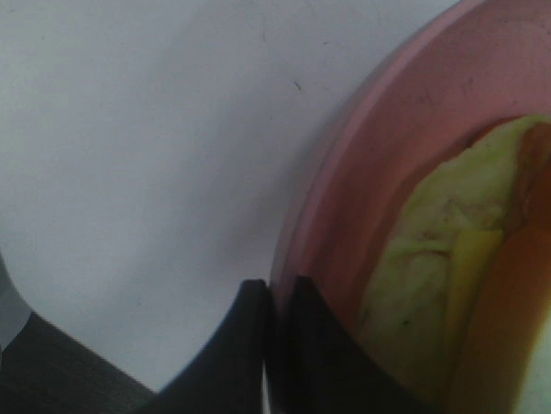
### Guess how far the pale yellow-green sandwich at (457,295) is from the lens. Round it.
The pale yellow-green sandwich at (457,295) appears at a camera distance of 0.13 metres.

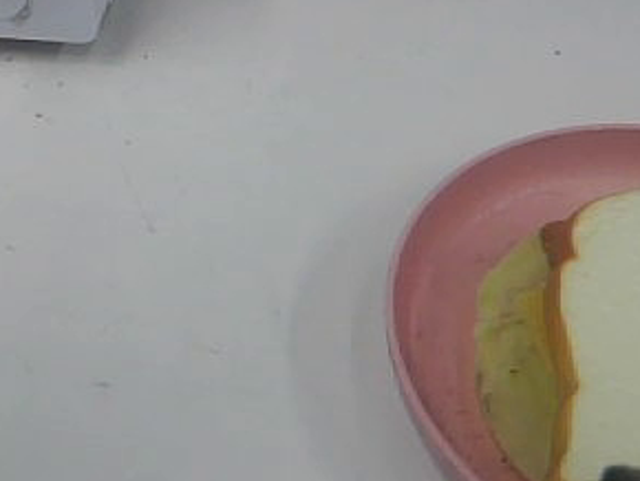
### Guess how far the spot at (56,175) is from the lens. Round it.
The spot at (56,175) appears at a camera distance of 0.49 metres.

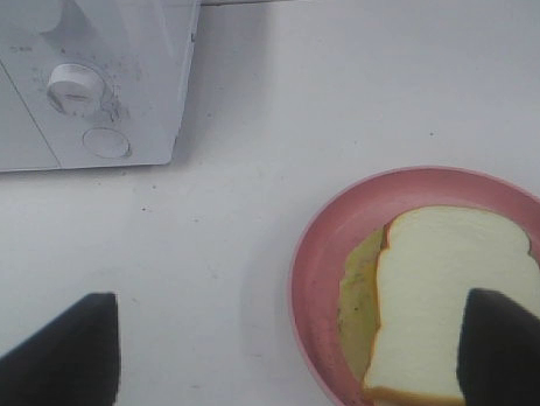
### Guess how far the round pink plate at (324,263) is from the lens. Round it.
The round pink plate at (324,263) appears at a camera distance of 0.42 metres.

